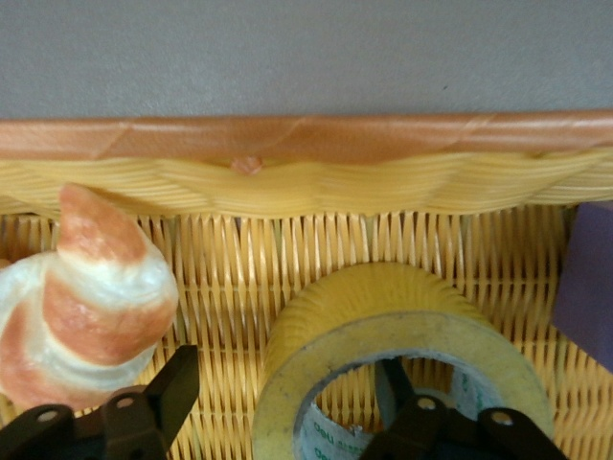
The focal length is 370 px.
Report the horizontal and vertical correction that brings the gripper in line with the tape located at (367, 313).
30 mm right, then 39 mm up
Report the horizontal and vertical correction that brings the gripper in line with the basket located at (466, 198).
73 mm right, then 77 mm up
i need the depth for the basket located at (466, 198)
about 147 mm
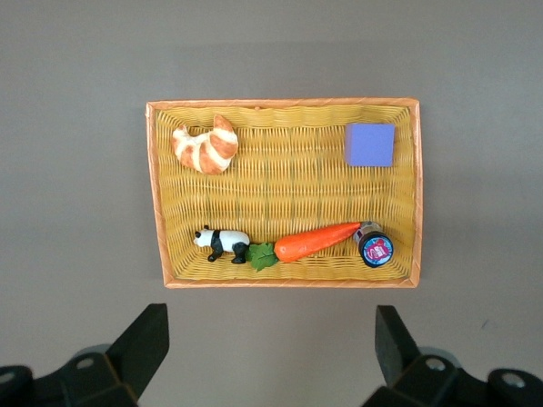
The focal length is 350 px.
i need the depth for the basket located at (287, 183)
about 577 mm
